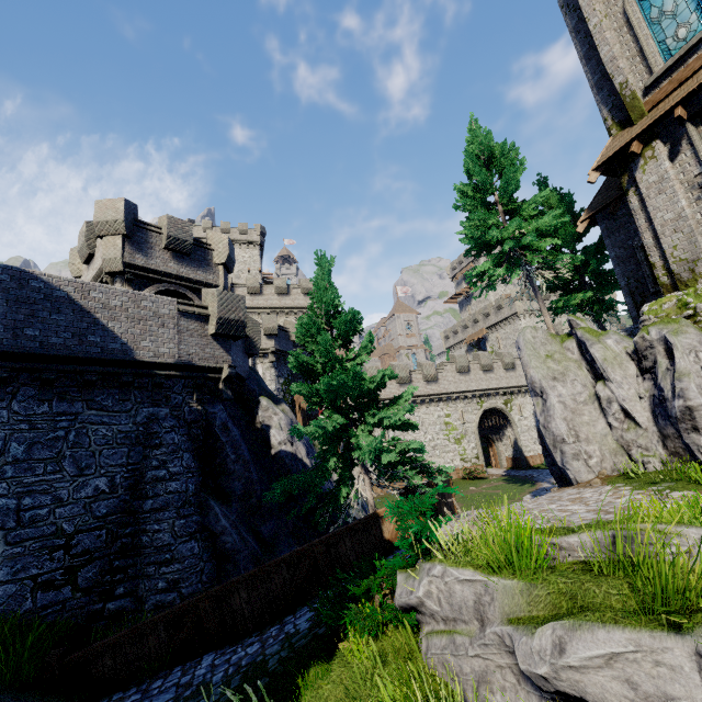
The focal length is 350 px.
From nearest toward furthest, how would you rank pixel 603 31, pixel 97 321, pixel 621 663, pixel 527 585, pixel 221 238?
pixel 621 663 → pixel 527 585 → pixel 97 321 → pixel 603 31 → pixel 221 238

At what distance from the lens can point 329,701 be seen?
15.4 feet

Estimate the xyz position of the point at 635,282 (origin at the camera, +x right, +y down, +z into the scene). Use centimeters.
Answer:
(1271, -306, 1567)

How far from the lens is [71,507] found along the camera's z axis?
1004 centimetres

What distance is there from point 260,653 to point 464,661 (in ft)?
15.3

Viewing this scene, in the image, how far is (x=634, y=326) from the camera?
15.3 meters

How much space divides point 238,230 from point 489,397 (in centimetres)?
4248

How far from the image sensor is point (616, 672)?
2.92 m

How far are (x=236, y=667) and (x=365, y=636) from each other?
3726 mm

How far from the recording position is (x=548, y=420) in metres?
12.3

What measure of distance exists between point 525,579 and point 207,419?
12.2 metres

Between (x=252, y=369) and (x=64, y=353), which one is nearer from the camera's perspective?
(x=64, y=353)

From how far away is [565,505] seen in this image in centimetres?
887

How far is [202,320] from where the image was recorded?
14047 mm

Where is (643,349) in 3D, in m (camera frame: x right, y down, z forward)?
(9.17, -0.05, 11.02)

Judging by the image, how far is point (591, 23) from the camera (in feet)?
44.5

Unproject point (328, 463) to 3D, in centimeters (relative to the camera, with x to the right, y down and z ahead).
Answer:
(-75, 375, 1172)

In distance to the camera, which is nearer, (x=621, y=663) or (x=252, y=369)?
(x=621, y=663)

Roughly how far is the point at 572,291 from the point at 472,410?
1836 cm

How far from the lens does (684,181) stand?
1143 cm

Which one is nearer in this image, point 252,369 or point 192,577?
point 192,577

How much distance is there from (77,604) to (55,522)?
231 centimetres

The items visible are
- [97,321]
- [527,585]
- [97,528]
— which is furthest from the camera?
[97,321]
